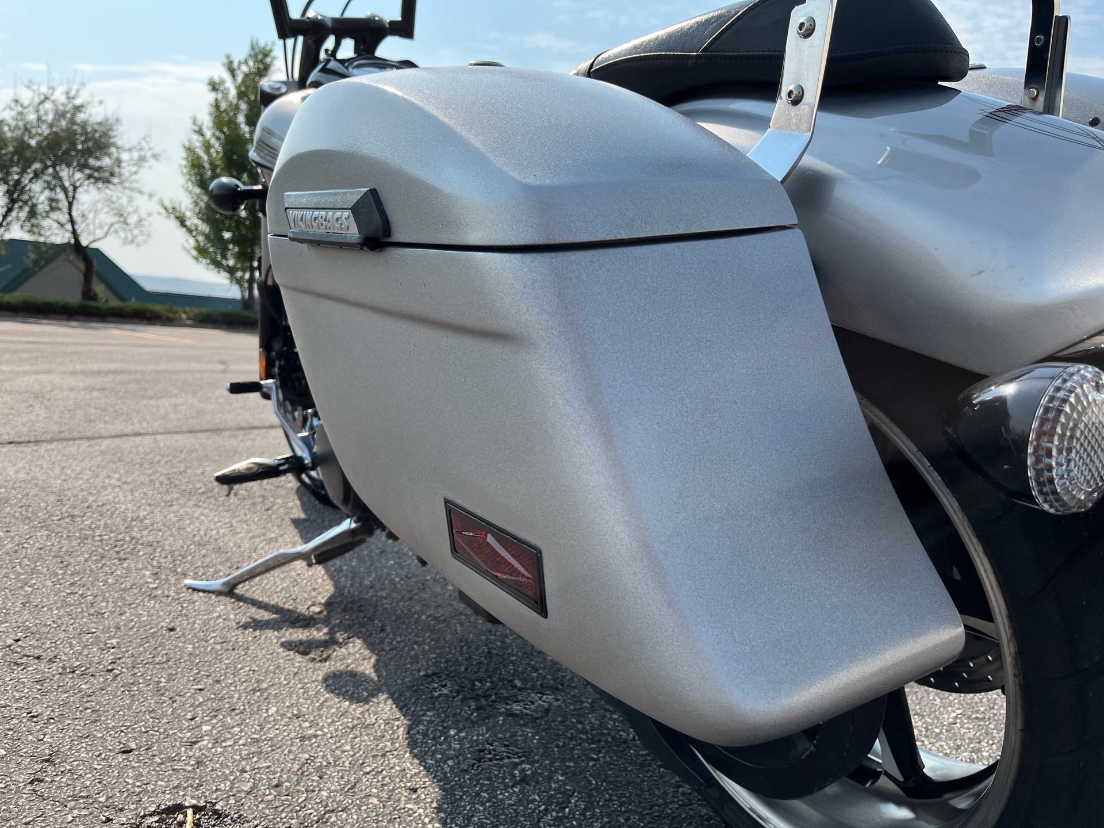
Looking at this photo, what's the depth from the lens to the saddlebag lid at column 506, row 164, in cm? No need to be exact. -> I'd estimate 79 centimetres.
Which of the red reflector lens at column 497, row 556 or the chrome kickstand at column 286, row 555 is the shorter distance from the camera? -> The red reflector lens, it seems.
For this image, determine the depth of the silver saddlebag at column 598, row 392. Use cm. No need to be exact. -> It's 75 centimetres away.
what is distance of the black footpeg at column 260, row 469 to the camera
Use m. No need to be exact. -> Looks like 1.56 metres.
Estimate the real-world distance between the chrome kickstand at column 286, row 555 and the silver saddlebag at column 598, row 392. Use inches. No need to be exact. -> roughly 30 inches
